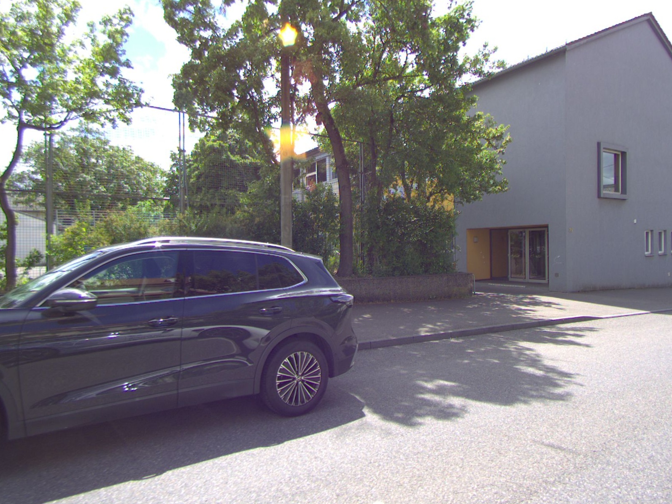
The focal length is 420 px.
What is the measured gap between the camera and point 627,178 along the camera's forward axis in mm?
21147

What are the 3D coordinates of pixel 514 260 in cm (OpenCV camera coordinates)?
(1036, 44, 2477)

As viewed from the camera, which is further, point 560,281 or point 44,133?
point 560,281

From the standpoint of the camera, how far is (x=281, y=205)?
1001 cm

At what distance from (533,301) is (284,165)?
29.6 ft

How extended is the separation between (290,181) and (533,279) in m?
15.5

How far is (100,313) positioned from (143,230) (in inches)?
262

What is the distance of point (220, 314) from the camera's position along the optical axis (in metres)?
3.50

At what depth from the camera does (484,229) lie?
22941 millimetres

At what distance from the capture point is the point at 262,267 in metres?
4.89

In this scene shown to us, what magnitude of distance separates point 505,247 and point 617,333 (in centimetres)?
1397

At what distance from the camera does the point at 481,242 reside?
22.8m

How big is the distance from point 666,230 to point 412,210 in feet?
60.5

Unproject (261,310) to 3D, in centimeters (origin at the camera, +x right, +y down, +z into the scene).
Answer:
(-69, 51, 375)

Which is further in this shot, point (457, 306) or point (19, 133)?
point (457, 306)

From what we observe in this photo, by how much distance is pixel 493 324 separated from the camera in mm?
9082

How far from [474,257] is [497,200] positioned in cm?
345

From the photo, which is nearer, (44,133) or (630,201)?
(44,133)

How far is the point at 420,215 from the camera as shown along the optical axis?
13871 mm

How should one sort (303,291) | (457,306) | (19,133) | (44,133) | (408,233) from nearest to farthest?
1. (303,291)
2. (19,133)
3. (44,133)
4. (457,306)
5. (408,233)

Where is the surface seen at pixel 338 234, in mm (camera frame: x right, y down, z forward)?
(39, -494, 12446)

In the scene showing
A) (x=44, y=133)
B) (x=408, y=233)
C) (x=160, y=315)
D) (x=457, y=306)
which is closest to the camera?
(x=160, y=315)

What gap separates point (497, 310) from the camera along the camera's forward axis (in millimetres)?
11045
